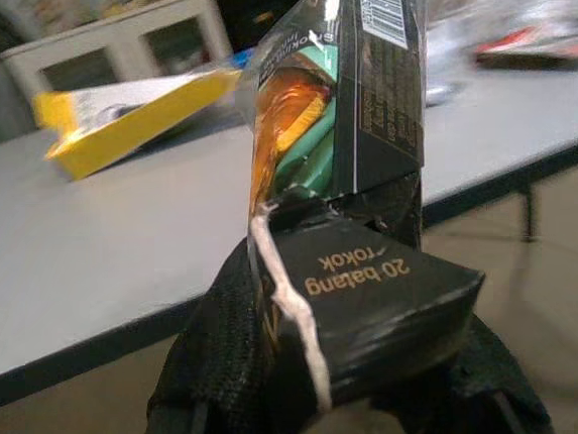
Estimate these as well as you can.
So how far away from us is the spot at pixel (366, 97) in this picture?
Approximately 86 mm.
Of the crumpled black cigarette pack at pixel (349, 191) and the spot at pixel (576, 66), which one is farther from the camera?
The spot at pixel (576, 66) is deeper.
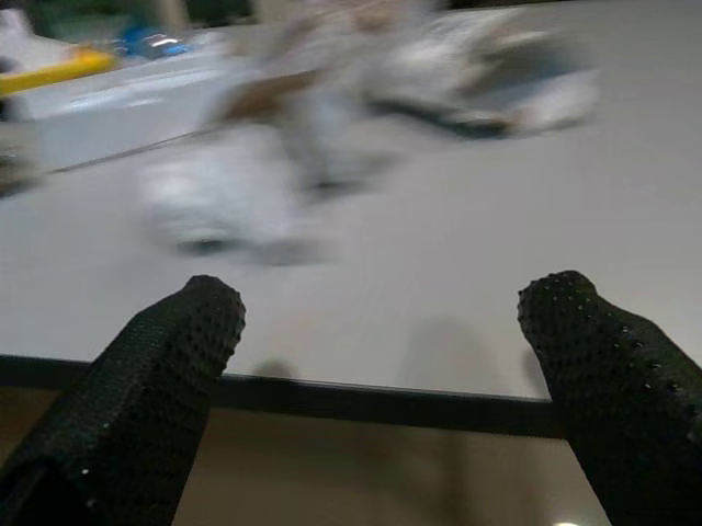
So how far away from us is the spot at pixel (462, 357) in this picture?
Approximately 137 mm.
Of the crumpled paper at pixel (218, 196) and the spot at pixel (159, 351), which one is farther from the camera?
The crumpled paper at pixel (218, 196) is deeper.
